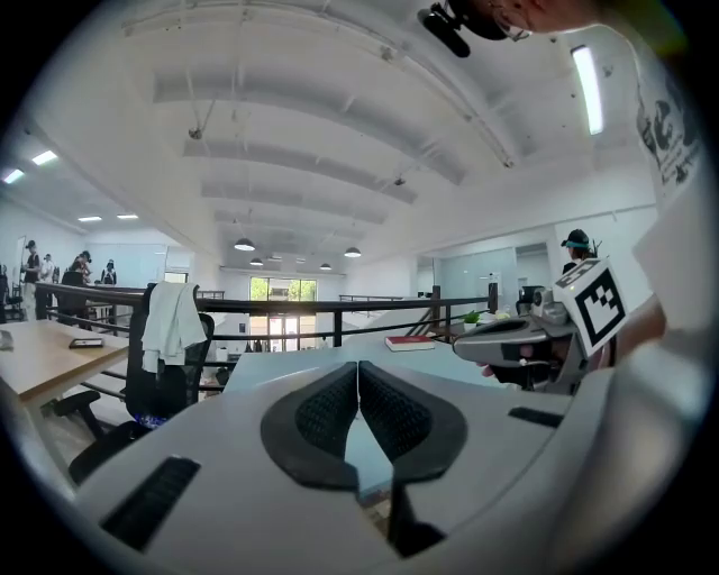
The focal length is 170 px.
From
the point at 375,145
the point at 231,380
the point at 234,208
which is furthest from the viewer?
the point at 234,208

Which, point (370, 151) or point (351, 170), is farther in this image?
point (351, 170)

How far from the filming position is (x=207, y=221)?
13.000 feet

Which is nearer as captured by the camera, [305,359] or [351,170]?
[305,359]

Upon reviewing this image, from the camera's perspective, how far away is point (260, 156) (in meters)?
2.769

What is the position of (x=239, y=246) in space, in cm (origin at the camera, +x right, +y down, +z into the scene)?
(-303.3, -92.4, 381.3)

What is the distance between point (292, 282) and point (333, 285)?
156.2cm

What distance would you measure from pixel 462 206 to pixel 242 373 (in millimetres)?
4844

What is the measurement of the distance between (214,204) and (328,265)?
4.434m

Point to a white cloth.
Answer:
(171, 327)

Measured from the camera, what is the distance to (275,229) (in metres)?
5.759

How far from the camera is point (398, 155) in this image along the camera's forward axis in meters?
3.054

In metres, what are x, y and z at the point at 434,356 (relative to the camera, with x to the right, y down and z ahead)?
(0.422, 0.410, 0.838)

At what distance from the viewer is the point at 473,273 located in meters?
4.812

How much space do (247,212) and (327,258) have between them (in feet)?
11.181

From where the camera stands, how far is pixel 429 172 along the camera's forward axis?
3.425 m

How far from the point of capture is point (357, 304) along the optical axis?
1.350 meters

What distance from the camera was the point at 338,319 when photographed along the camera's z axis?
1268mm
